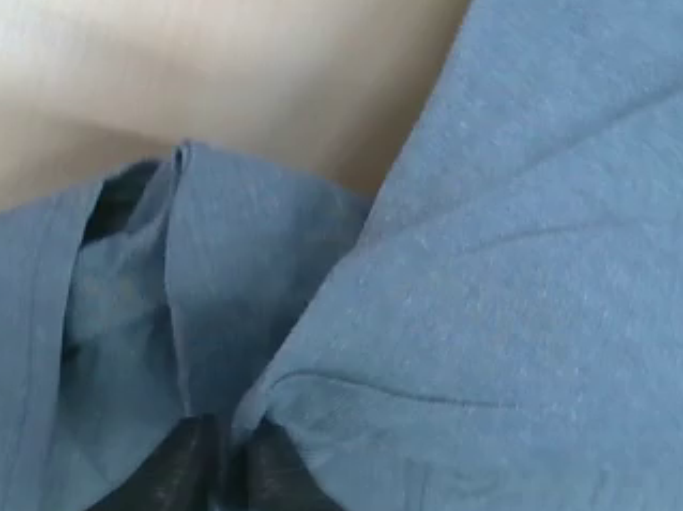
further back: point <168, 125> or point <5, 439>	Point <168, 125>
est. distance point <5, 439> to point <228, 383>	4.5 centimeters
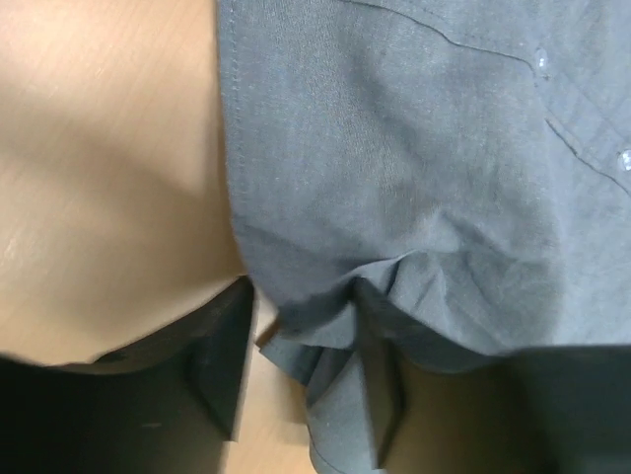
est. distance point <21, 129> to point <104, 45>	3.6 centimeters
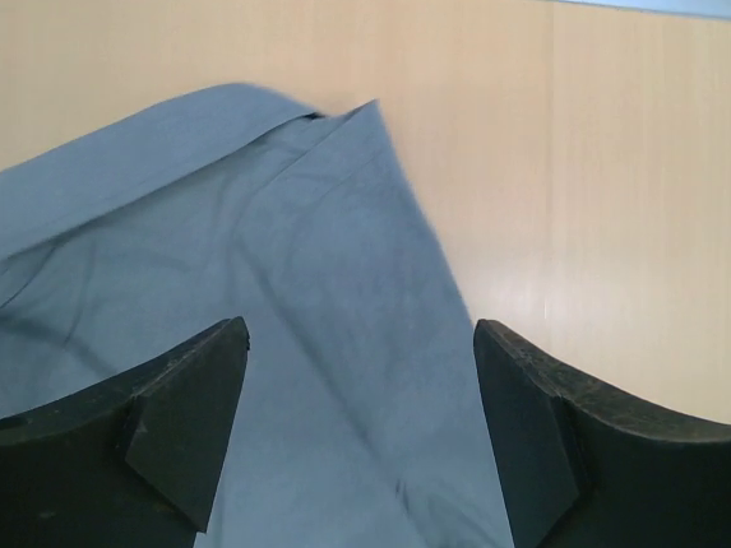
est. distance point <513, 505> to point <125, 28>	31.5 centimeters
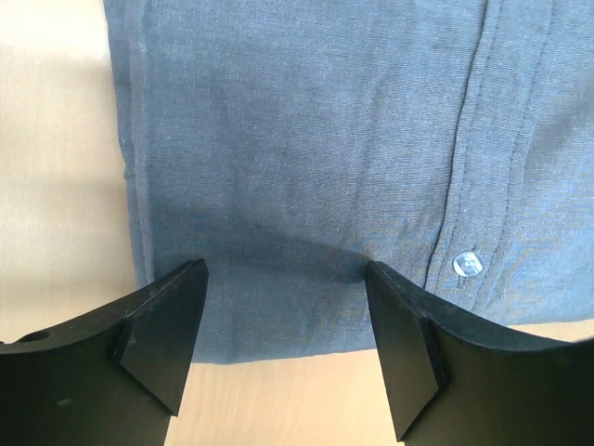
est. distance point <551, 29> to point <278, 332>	17.3 centimeters
